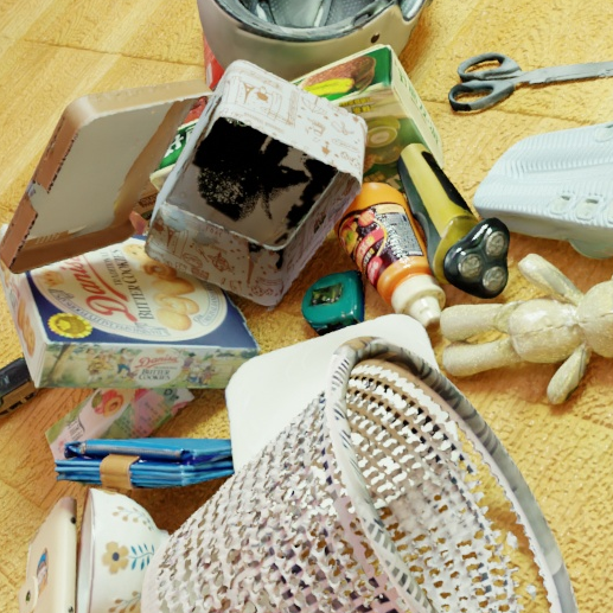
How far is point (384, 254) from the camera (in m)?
0.84
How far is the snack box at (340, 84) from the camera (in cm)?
96.7
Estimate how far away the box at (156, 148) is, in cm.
108.8
